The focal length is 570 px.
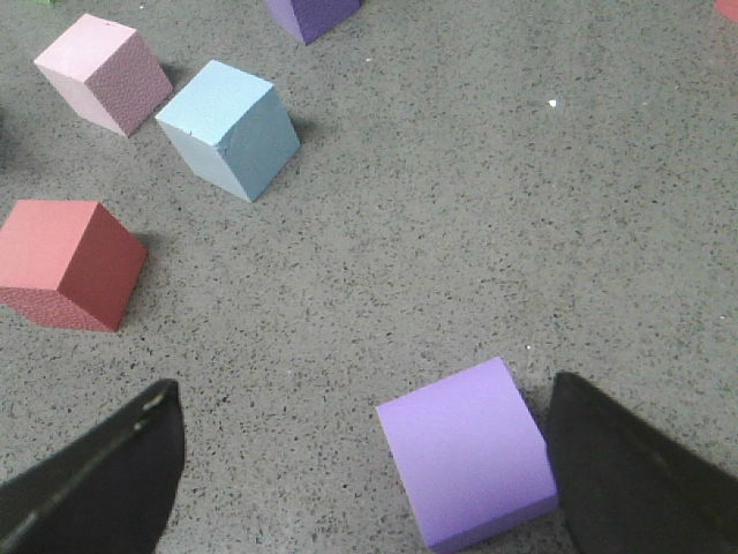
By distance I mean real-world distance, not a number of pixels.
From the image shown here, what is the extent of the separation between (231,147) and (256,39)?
0.18 m

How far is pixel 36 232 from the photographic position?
34.7cm

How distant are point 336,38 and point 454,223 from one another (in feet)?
0.70

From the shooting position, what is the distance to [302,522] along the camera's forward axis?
29.3cm

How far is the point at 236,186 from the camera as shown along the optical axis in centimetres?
39.3

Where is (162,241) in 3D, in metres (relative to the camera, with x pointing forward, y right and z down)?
(0.403, -0.144, -0.015)

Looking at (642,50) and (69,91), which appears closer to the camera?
(642,50)

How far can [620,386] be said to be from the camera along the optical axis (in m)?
0.30

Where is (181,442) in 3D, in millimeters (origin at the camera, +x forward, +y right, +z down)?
(105, -34, 33)

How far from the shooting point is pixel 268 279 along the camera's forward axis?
1.216 feet

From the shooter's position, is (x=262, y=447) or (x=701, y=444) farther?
(x=262, y=447)

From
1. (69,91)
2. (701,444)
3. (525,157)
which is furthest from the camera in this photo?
(69,91)

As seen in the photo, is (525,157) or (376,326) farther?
(525,157)

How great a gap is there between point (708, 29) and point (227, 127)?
0.34m

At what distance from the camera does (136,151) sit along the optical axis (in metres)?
0.45

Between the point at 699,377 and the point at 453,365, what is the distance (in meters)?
0.12

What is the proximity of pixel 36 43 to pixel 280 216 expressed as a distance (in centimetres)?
35.8

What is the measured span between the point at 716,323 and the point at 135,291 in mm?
351

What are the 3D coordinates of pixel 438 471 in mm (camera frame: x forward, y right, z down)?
(235, 30, 86)

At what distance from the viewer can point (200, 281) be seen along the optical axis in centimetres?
38.0

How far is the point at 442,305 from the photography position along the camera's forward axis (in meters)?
0.34

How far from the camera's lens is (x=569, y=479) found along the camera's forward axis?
0.10 meters

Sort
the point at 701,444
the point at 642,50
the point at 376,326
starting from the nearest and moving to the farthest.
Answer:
the point at 701,444 < the point at 376,326 < the point at 642,50
